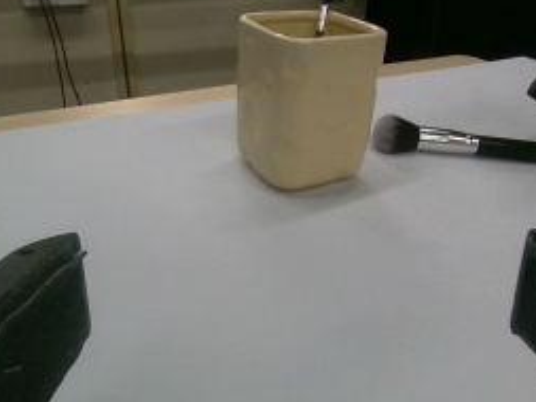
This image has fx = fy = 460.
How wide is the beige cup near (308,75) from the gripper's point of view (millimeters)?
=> about 95 mm
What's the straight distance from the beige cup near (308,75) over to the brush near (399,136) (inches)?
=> about 5.5 in
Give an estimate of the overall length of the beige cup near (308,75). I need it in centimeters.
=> about 13.5 cm
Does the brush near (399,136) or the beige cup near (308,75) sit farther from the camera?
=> the brush
